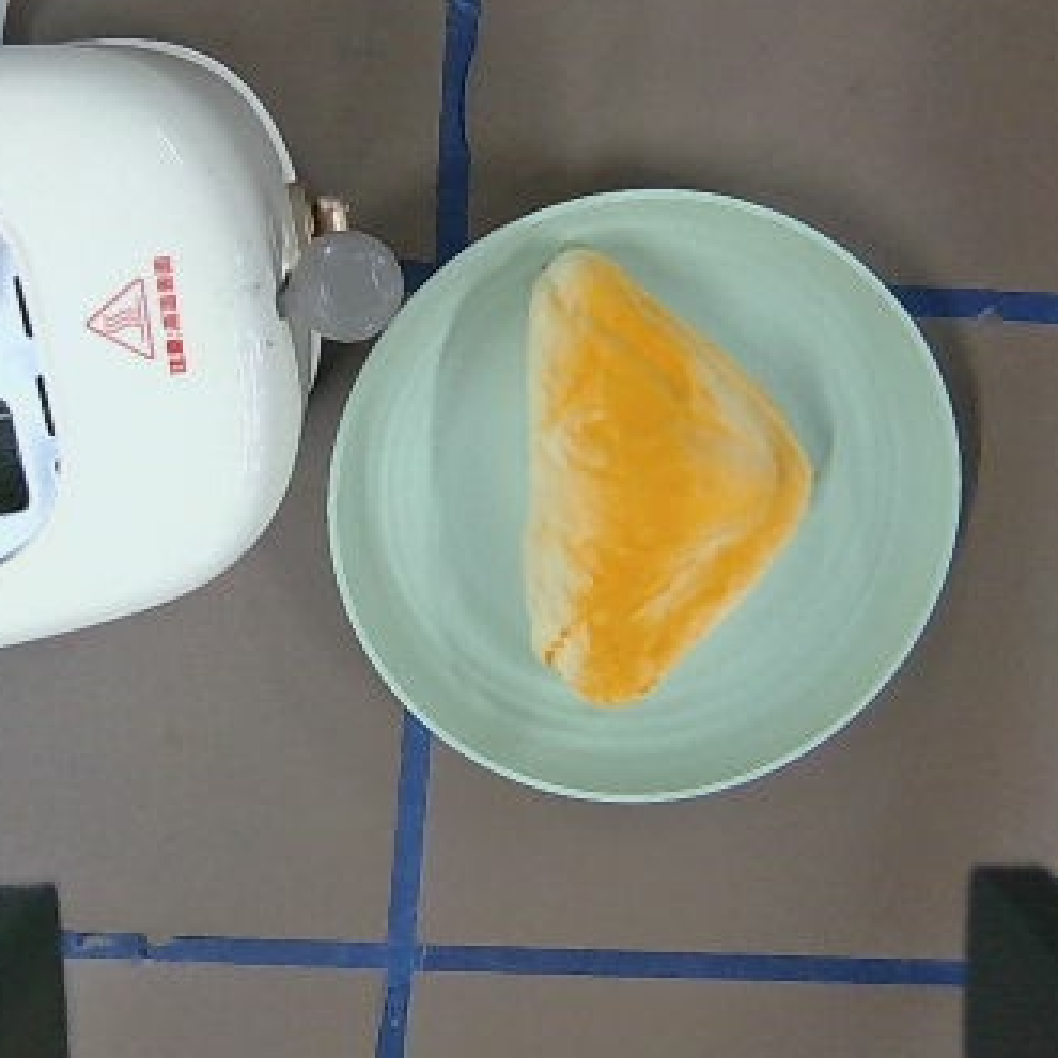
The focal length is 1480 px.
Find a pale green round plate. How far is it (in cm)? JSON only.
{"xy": [434, 434], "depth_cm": 47.6}
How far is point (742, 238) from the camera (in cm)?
46.0
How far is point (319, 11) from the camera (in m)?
0.455
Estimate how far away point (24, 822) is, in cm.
50.1
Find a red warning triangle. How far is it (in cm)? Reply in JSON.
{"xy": [120, 322], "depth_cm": 31.0}
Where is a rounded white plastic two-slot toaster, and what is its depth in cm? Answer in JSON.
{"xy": [56, 456], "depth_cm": 32.0}
